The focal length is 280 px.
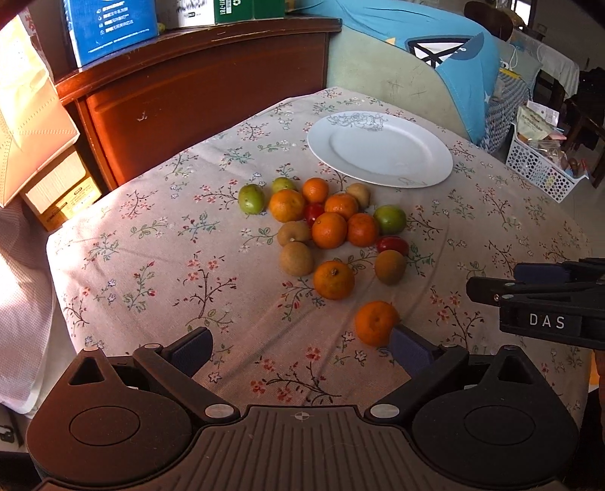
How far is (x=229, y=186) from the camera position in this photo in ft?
1.014

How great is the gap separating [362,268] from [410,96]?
0.378 meters

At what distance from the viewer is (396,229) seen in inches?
10.15

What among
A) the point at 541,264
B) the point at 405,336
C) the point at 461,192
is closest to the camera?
the point at 405,336

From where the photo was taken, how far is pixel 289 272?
0.225m

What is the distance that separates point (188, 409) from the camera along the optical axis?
61 millimetres

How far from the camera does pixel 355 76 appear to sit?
46.4 cm

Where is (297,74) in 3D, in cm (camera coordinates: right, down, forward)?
(-1.2, -34.3, 43.5)

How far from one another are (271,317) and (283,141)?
10.69 inches

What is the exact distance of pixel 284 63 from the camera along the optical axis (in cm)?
39.8

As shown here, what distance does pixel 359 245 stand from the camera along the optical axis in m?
0.250

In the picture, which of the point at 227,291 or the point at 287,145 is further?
the point at 287,145

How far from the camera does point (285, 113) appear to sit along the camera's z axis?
1.380ft

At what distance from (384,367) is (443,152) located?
31.5 centimetres

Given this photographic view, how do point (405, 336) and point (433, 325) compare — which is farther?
point (433, 325)

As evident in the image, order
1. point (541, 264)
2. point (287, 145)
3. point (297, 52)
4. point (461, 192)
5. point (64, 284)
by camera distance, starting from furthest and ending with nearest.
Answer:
point (297, 52) > point (287, 145) > point (461, 192) > point (64, 284) > point (541, 264)

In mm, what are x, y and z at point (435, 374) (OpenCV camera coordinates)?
(40, 35, 75)

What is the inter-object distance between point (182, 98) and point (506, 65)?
1855 millimetres

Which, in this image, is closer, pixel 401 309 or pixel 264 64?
pixel 401 309

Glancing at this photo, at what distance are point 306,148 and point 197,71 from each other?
0.192 metres

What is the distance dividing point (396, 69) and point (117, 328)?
550mm

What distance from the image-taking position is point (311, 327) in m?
0.207

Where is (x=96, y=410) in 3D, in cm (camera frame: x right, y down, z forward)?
(-5.2, 3.8, 4.9)
